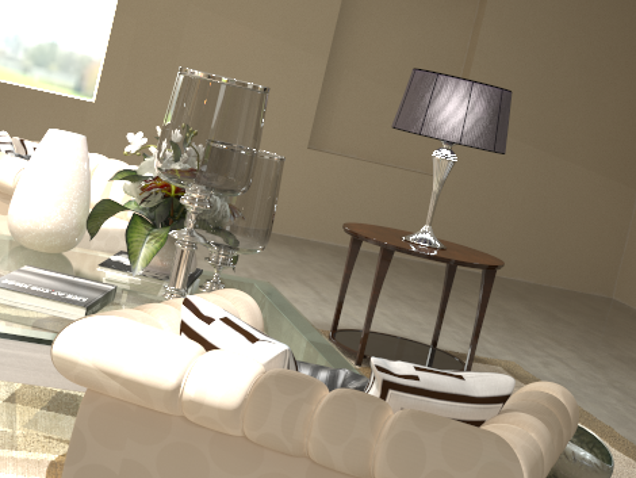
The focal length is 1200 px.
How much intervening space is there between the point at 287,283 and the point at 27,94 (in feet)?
7.96

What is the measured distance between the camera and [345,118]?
831 centimetres

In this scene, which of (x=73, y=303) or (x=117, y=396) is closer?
(x=117, y=396)

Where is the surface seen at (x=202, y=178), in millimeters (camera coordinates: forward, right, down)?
(2924, -280, -149)

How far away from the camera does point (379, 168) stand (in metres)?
8.29

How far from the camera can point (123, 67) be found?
25.4 feet

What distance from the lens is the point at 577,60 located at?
28.0 feet

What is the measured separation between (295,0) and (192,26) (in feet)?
2.33

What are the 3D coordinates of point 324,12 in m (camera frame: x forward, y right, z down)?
(8.00, 0.04, -1.52)

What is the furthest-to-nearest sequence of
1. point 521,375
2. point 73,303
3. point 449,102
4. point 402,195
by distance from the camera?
1. point 402,195
2. point 521,375
3. point 449,102
4. point 73,303

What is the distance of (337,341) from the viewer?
4.81m

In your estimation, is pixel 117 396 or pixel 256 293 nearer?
pixel 117 396

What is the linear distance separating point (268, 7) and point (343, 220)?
1.54m

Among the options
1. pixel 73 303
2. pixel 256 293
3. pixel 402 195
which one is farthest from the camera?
pixel 402 195

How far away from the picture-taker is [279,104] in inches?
316

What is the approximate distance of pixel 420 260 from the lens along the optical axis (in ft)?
27.9

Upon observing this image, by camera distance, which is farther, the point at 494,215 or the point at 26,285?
the point at 494,215

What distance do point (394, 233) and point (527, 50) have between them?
385 cm

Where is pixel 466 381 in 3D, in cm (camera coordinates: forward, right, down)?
(211, 26, 25)

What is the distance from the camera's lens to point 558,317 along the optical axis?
7300 millimetres

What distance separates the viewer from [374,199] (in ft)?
27.3

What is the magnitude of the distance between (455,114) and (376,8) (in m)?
3.81

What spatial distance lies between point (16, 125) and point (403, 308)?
2.89 meters
